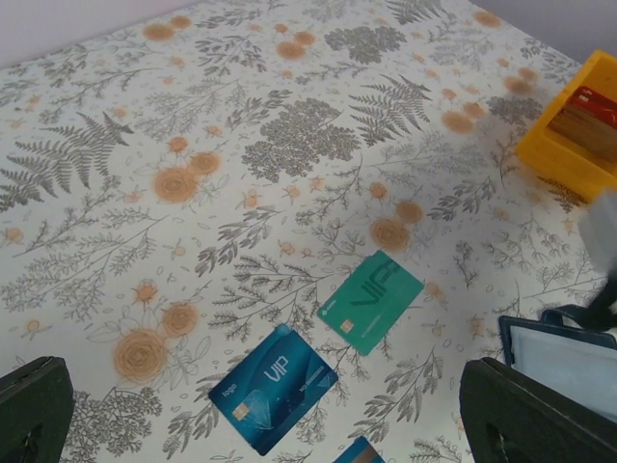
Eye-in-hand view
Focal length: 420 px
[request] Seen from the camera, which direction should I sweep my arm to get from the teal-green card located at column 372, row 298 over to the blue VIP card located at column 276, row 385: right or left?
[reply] Left.
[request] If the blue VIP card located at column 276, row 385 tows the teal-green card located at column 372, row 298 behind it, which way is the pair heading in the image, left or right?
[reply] Left.
